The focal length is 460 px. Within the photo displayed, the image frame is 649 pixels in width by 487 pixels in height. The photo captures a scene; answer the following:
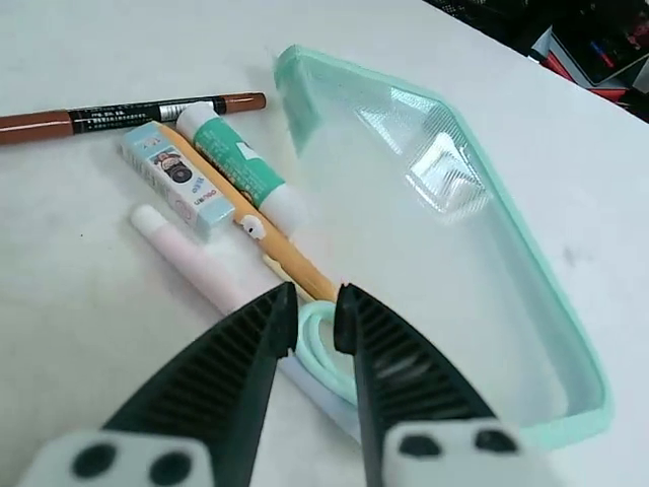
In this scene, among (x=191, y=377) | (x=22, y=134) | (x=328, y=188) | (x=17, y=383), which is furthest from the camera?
(x=328, y=188)

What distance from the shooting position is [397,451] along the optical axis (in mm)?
74

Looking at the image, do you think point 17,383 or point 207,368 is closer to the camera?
point 207,368

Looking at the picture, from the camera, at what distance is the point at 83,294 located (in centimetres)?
17.9

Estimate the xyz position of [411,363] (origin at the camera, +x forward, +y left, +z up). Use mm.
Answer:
(102, -17, -27)

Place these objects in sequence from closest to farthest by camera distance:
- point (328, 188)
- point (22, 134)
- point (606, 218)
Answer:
point (22, 134), point (328, 188), point (606, 218)

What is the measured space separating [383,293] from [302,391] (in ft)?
0.206

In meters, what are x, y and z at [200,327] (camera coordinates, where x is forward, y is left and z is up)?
(0.187, 0.055, -0.034)

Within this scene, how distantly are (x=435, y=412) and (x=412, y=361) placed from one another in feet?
0.056

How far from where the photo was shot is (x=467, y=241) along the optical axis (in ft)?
0.843

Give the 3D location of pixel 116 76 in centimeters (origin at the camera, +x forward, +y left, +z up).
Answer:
(24.3, 11.6, 8.8)

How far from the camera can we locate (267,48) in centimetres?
29.4

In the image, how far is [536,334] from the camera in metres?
0.238

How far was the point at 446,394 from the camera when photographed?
91 millimetres

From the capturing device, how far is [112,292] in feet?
0.600

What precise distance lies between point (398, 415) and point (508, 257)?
197 millimetres

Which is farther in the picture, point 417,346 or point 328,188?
point 328,188

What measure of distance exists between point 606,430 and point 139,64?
30.6 centimetres

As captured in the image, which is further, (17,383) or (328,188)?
(328,188)

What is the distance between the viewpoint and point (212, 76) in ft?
0.871

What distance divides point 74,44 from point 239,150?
11.7 centimetres

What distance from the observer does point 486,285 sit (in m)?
0.245

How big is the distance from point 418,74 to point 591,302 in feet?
0.622
